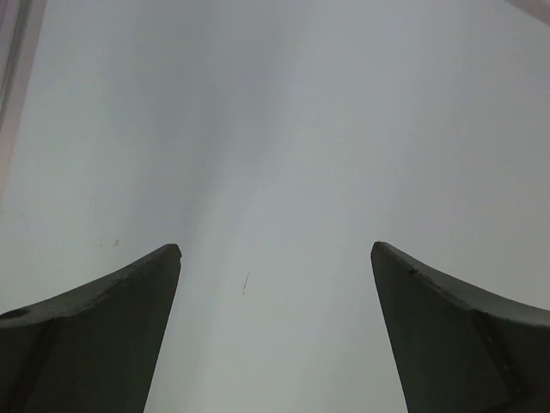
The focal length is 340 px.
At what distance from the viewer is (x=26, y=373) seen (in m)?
0.061

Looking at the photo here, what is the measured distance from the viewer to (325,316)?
39.3cm

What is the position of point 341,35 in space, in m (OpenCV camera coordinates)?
(0.066, -0.179, 0.344)

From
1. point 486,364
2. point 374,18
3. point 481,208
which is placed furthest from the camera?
point 481,208

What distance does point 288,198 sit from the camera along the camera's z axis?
1.182 feet

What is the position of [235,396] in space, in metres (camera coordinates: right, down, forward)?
(-0.051, 0.220, 0.393)

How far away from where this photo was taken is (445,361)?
0.085m

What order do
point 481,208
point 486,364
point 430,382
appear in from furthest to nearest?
point 481,208 > point 430,382 > point 486,364

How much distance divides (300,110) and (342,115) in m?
0.047

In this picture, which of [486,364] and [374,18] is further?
[374,18]

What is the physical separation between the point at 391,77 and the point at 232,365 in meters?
0.368

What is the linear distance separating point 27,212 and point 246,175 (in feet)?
0.687

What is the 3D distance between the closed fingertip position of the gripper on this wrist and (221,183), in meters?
0.207

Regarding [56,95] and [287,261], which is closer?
[56,95]

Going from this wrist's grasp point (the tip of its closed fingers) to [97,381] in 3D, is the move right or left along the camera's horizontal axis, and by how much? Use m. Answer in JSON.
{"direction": "left", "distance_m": 0.043}

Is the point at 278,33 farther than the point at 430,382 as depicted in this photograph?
Yes

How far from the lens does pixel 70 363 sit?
0.072 meters

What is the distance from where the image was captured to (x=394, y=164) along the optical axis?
38.1 centimetres

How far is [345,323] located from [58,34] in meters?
0.414

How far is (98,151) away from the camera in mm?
315

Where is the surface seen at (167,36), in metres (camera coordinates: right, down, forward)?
(-0.103, -0.161, 0.310)

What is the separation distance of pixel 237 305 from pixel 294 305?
6.5 cm

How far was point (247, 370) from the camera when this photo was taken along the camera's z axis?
38.9cm

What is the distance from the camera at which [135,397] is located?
10.4 cm

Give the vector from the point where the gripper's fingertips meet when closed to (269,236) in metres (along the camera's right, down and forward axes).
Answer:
(-0.007, 0.011, 0.213)

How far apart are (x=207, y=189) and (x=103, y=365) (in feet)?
0.868

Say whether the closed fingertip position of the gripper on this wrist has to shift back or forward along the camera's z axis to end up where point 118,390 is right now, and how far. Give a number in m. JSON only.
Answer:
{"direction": "back", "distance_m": 0.057}
